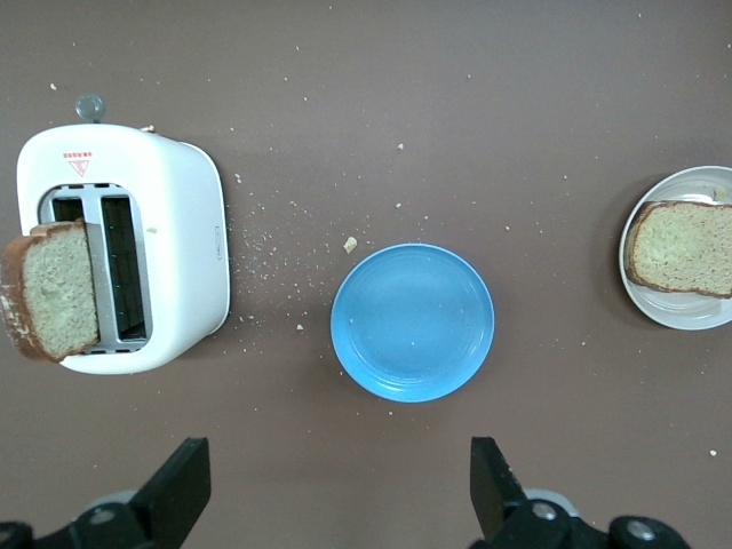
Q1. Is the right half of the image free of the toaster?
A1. Yes.

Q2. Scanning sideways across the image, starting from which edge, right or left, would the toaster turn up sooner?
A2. Left.

